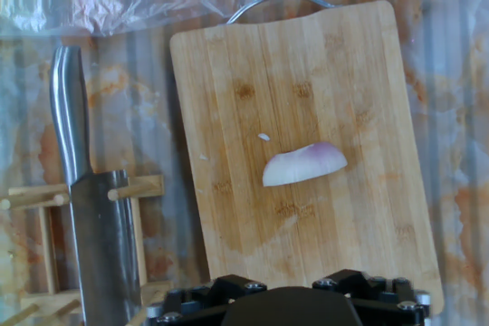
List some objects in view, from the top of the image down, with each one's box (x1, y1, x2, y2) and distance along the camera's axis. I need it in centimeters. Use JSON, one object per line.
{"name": "wooden cutting board", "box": [171, 1, 443, 312], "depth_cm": 42.7}
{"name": "metal kitchen knife", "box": [50, 46, 140, 326], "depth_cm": 40.0}
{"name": "red onion piece", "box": [263, 142, 348, 187], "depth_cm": 40.1}
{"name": "wooden rack", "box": [0, 175, 173, 326], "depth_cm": 42.6}

